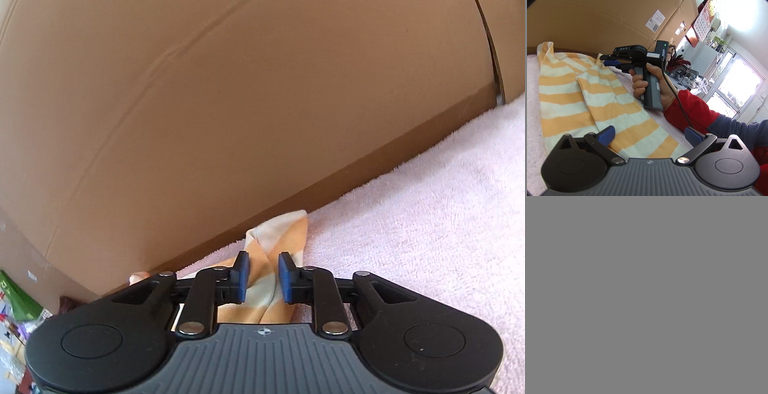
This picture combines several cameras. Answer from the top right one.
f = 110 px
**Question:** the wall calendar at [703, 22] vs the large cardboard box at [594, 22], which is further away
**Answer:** the wall calendar

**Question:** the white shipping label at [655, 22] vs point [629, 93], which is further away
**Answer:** the white shipping label at [655, 22]

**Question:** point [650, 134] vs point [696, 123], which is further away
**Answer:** point [696, 123]

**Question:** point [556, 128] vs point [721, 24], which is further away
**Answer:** point [721, 24]

